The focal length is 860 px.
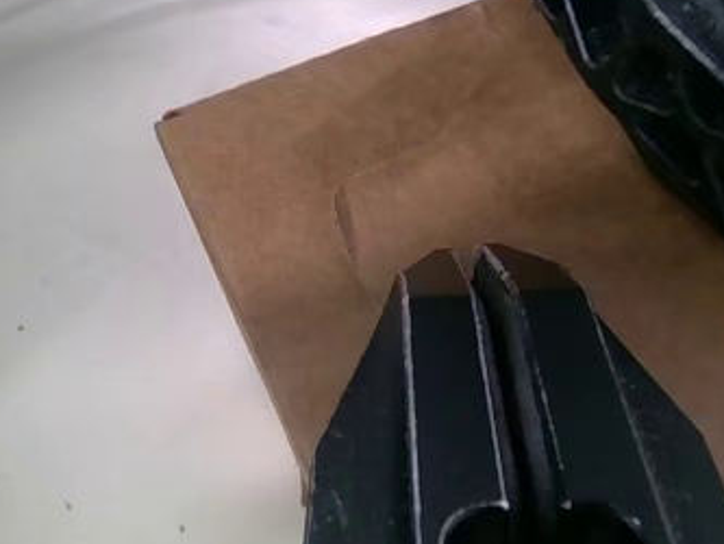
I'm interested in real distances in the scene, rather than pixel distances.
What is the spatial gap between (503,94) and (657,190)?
27 millimetres

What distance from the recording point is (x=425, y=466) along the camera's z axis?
0.063 metres

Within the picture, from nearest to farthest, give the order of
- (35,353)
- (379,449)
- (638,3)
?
(379,449) → (638,3) → (35,353)

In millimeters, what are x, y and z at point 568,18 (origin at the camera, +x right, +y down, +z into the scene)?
(27, -34, 110)

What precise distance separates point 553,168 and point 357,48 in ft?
0.133

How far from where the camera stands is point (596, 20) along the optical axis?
0.107 m

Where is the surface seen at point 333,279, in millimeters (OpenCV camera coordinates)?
(-3, 1, 110)

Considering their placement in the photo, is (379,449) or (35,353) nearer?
(379,449)

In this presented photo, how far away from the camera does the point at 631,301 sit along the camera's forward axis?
105 millimetres

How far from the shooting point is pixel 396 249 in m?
0.111

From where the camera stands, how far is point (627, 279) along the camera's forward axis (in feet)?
0.350

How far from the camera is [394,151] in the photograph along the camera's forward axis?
0.120 metres

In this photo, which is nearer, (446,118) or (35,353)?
(446,118)

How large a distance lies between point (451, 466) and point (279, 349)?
0.049m

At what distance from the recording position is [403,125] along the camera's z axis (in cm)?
12.2

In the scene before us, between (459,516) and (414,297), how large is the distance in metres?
0.025

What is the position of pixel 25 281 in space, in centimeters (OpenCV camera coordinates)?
(-7.0, 0.2, 18.0)

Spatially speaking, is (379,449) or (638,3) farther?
(638,3)

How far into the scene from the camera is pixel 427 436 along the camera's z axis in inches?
2.57

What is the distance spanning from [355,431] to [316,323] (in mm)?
40

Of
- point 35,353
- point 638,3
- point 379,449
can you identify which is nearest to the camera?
point 379,449

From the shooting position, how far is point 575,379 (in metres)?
0.070
